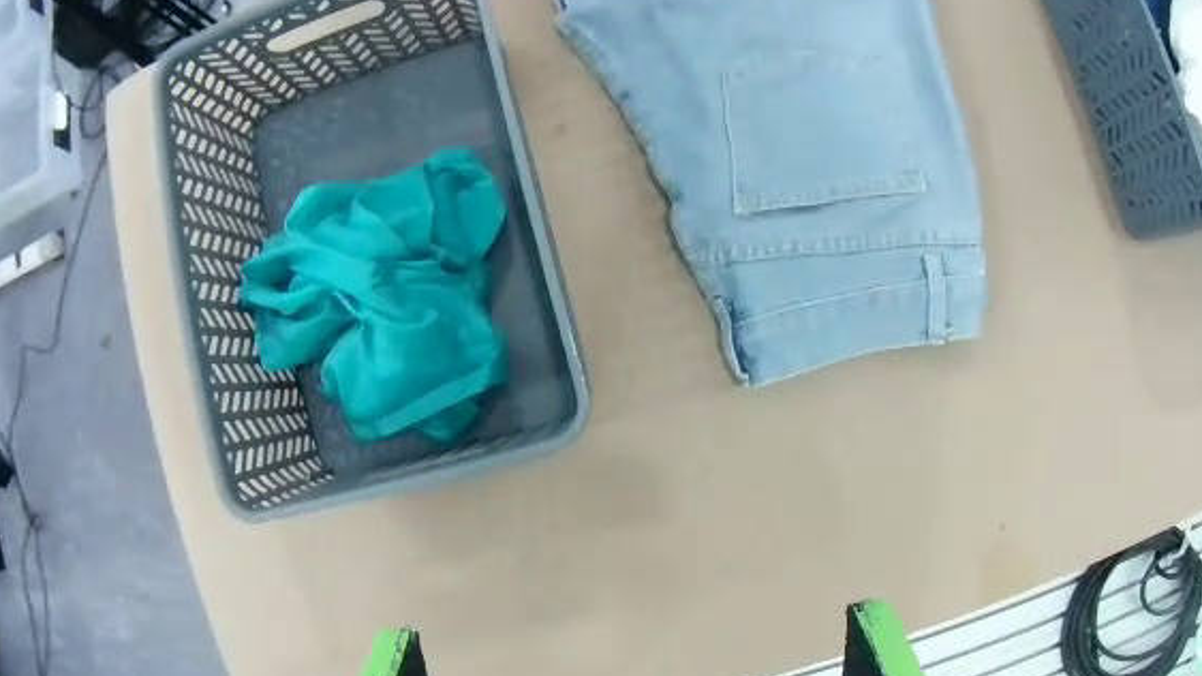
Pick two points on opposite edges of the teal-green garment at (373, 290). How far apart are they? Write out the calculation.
True span ≈ 16.1 cm
Edge pixels: (373, 182), (373, 437)
Span in pixels = 437 - 182 = 255 px
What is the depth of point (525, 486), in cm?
52.3
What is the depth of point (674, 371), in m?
0.515
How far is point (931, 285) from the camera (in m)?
0.468
